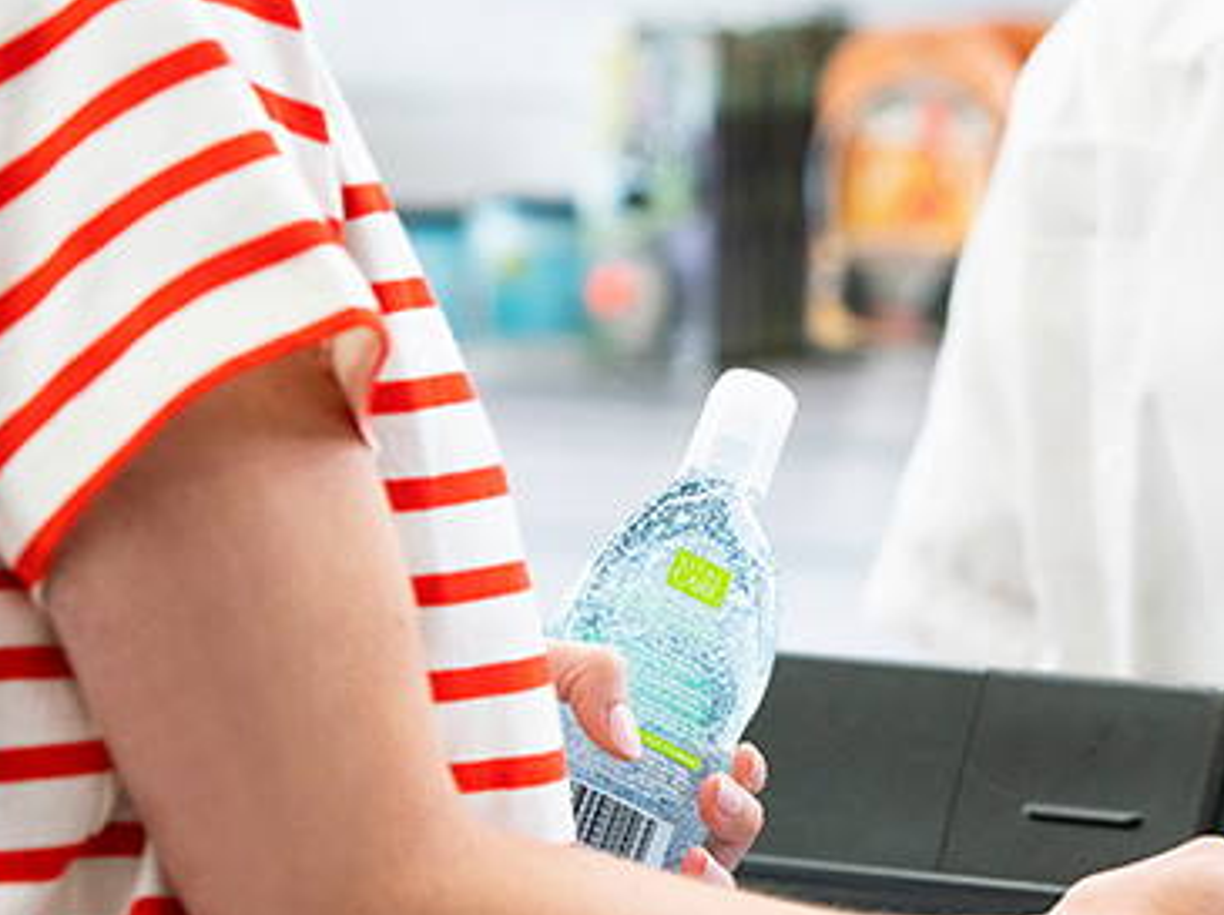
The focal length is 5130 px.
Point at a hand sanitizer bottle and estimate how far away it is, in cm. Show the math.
Pixel: (682, 628)
Endpoints: (628, 856), (746, 373)
Size in the image = √((746 − 628)² + (856 − 373)²) = 497 px
Real size ≈ 14.6 cm
Distance = focal length × real size / size in the image = 5130 × 14.6 / 497 = 150.7 cm
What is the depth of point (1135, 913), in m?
1.315
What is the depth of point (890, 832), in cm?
175.9
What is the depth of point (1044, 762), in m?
1.743
